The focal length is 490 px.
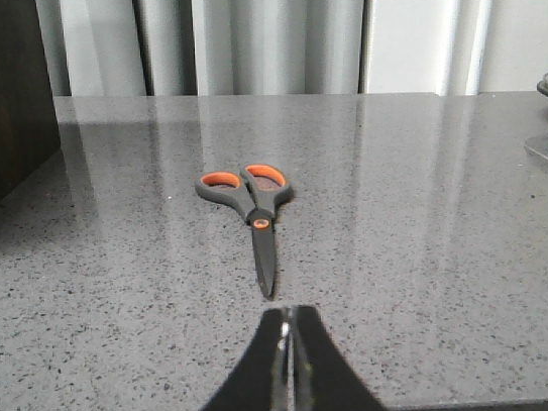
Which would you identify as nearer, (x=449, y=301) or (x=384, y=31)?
(x=449, y=301)

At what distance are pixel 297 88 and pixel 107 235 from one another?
0.498 metres

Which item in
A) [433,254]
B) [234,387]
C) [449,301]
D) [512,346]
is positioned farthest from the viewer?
[433,254]

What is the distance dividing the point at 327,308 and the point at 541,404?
10.9cm

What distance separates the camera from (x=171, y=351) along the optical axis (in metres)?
0.242

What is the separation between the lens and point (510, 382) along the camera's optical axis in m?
0.222

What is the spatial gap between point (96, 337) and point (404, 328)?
157mm

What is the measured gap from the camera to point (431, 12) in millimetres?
732

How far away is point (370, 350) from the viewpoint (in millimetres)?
241

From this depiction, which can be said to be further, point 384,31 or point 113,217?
point 384,31

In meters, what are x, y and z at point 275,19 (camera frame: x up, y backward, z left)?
(0.269, -0.722, -0.002)

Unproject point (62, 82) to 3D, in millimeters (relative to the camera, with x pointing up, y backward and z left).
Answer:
(187, -769, 321)

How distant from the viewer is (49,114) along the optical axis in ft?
1.594

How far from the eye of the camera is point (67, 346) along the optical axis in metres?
0.246

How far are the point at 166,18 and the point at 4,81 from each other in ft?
1.233

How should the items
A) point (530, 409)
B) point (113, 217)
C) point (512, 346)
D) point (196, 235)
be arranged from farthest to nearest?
point (113, 217) → point (196, 235) → point (512, 346) → point (530, 409)

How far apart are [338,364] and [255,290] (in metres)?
0.205

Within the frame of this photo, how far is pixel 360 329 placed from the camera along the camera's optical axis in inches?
10.06

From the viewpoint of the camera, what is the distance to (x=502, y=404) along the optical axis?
212 millimetres

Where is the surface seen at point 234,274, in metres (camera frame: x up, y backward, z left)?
(-0.042, -0.305, 0.024)

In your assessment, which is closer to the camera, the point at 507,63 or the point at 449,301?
the point at 449,301

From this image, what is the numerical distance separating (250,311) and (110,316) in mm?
75

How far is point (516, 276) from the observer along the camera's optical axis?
0.301 m
